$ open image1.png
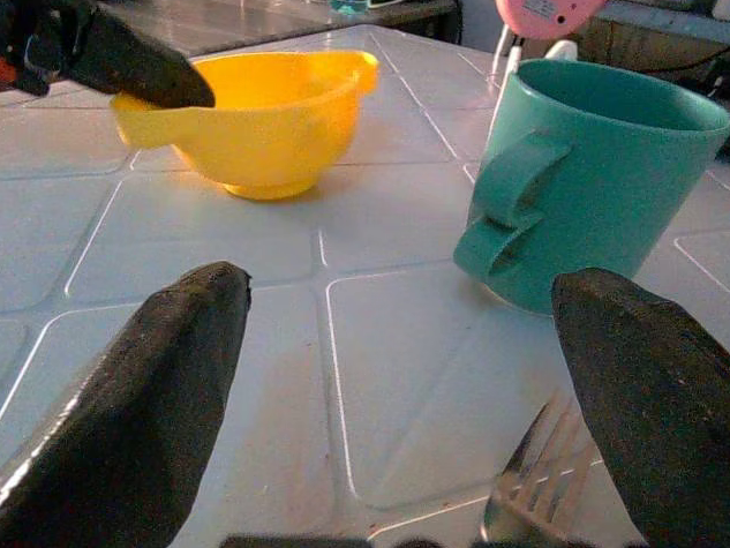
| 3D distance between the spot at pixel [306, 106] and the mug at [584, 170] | 12 cm. |
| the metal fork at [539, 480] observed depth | 14 cm. |
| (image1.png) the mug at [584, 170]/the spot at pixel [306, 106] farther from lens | The spot at pixel [306, 106]. |
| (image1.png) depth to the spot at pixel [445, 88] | 47 cm. |
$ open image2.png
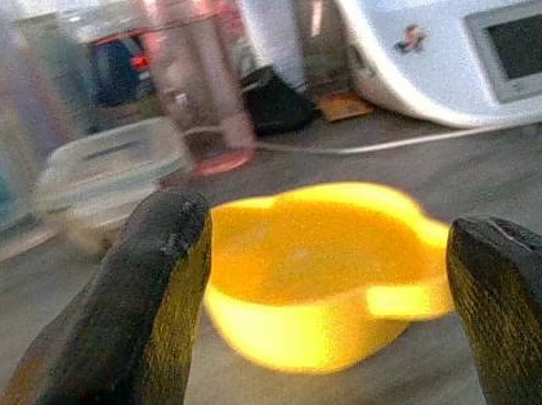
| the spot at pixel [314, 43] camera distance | 59 cm. |
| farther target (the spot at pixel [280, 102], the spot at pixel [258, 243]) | The spot at pixel [280, 102]. |
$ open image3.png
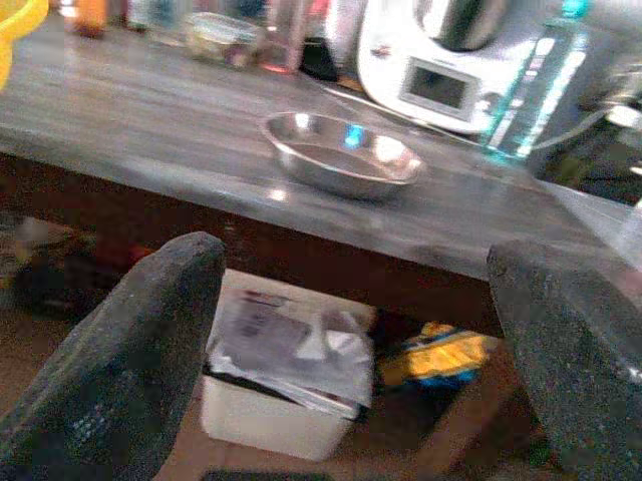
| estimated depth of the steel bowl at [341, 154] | 41 cm. |
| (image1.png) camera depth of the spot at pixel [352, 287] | 21 cm. |
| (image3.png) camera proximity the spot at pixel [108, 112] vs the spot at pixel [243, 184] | The spot at pixel [243, 184]. |
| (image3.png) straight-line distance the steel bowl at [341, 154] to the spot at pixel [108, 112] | 22 cm. |
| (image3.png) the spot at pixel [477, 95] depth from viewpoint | 66 cm. |
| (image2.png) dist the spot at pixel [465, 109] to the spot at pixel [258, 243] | 22 cm. |
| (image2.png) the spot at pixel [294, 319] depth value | 19 cm. |
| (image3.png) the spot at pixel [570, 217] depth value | 47 cm. |
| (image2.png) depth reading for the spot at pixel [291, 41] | 57 cm. |
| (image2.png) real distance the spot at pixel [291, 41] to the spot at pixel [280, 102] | 8 cm. |
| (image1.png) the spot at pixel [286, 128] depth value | 21 cm. |
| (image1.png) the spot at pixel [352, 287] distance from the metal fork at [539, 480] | 10 cm. |
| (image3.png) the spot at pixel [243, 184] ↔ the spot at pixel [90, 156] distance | 11 cm. |
